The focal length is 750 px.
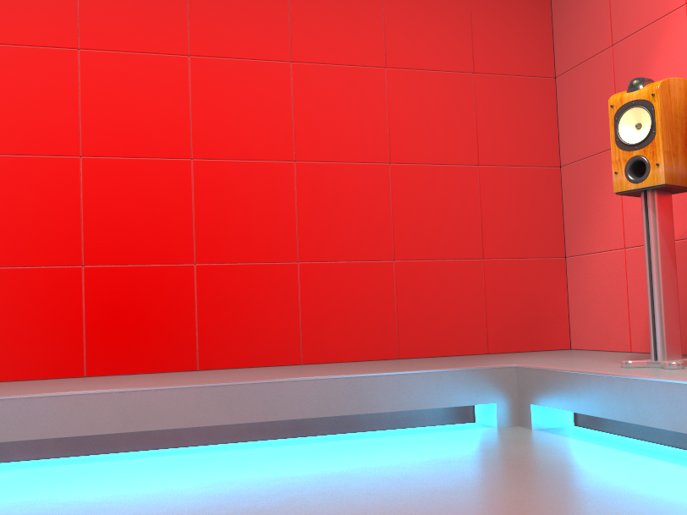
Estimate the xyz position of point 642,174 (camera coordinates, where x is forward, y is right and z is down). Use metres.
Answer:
(2.79, 1.10, -0.31)

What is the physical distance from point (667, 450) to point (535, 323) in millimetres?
1609

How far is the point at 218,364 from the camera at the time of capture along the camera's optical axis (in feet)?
11.5

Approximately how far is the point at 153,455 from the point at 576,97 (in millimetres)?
2794

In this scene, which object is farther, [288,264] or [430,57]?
[430,57]

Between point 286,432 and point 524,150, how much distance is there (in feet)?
6.83

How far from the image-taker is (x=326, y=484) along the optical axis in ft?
6.94

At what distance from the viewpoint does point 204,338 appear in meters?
3.51

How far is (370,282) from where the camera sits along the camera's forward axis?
3.77 meters

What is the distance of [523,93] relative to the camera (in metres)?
4.12

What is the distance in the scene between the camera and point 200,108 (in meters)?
3.60

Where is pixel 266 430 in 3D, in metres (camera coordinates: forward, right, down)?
(2.96, -0.30, 0.68)

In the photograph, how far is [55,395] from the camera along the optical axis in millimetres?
2556

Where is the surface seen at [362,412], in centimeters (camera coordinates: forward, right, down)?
(287, 7, 59)

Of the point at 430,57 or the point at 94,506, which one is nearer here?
the point at 94,506

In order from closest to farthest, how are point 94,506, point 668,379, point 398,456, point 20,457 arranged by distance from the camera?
point 94,506 < point 668,379 < point 398,456 < point 20,457

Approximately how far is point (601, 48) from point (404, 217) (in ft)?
4.24

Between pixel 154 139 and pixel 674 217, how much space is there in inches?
93.7

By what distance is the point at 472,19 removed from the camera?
407cm

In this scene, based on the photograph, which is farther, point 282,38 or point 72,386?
point 282,38

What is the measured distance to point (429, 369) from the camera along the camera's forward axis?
119 inches

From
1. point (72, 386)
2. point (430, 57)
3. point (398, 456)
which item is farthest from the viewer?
point (430, 57)

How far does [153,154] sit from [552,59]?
224cm
